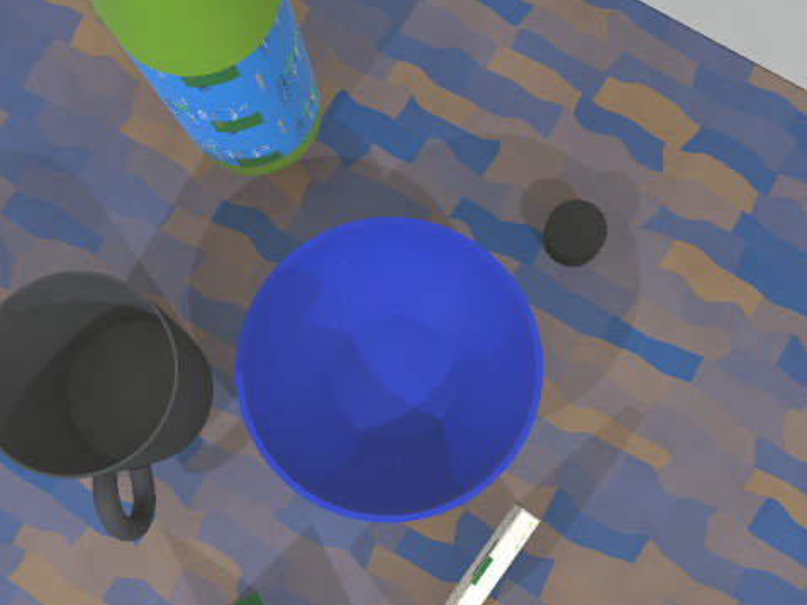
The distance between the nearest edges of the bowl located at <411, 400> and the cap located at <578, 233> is 0.040 m.
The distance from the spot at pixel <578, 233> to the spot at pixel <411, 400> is 0.113 m.
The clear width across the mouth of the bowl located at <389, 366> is 0.128 m.
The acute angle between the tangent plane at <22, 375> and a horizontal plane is 86 deg.
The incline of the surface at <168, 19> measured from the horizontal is 64 deg.
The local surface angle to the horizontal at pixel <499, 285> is 64 deg.
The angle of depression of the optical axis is 80 deg.
